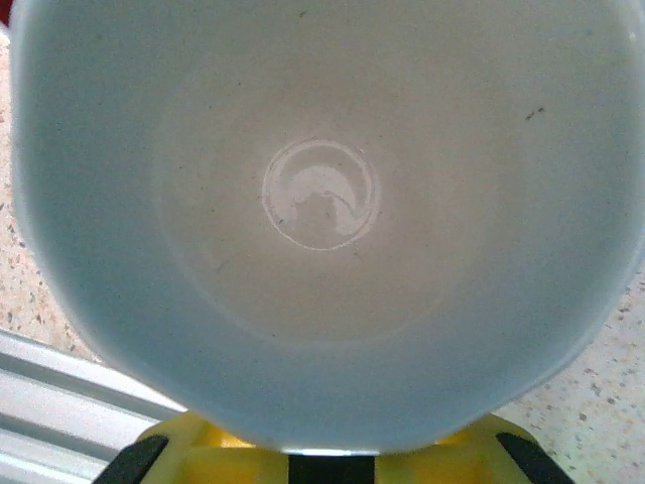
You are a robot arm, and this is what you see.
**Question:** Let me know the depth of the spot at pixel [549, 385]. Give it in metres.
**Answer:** 0.191 m

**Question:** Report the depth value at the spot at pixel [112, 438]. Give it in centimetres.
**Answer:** 19.3 cm

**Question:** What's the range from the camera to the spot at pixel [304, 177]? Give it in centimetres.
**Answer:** 13.6 cm

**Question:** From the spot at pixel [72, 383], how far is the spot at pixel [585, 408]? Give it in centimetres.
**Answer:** 25.2 cm

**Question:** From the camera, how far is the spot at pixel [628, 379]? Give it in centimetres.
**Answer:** 19.1 cm

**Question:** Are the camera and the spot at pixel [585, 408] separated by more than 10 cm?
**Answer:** yes

